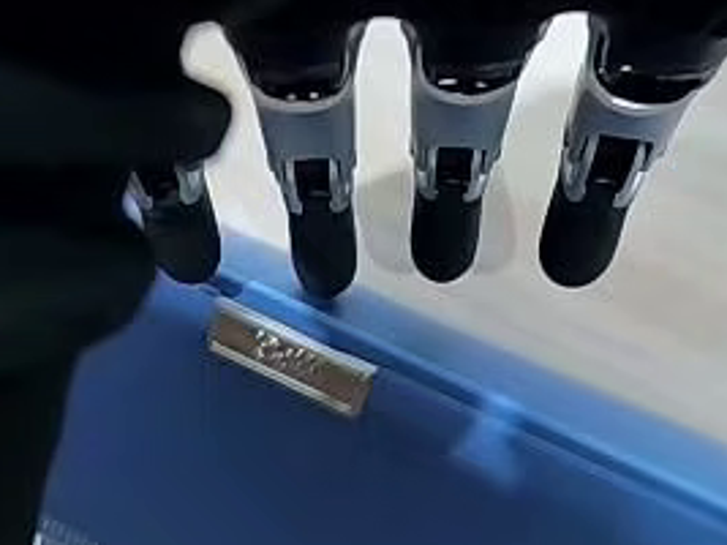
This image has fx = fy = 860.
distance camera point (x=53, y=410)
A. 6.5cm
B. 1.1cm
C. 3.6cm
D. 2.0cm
A

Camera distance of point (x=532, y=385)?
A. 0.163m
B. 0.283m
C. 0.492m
A

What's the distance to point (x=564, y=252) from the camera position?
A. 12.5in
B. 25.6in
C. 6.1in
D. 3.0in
C

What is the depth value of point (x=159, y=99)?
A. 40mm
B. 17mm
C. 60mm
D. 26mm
C

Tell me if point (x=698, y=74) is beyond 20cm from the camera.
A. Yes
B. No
B

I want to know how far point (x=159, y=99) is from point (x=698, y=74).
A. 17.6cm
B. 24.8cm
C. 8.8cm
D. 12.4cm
C

